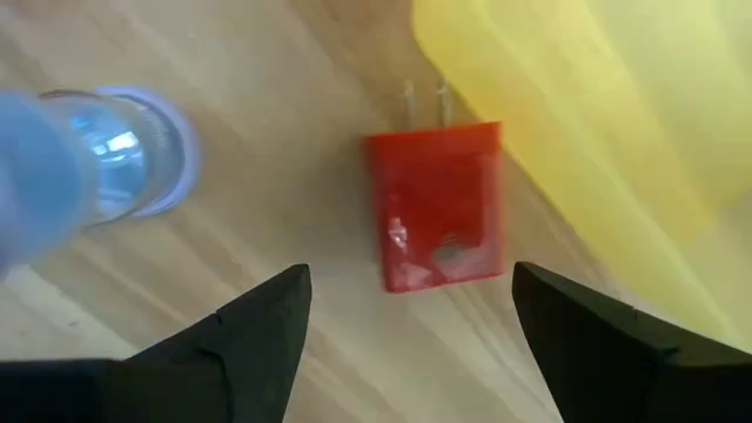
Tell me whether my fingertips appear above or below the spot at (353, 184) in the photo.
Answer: below
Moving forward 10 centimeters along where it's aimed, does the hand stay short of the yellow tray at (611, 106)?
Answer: no
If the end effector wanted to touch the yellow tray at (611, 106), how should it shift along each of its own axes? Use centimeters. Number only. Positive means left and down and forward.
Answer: (-8.9, -4.1, 7.4)
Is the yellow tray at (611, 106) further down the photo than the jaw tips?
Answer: no
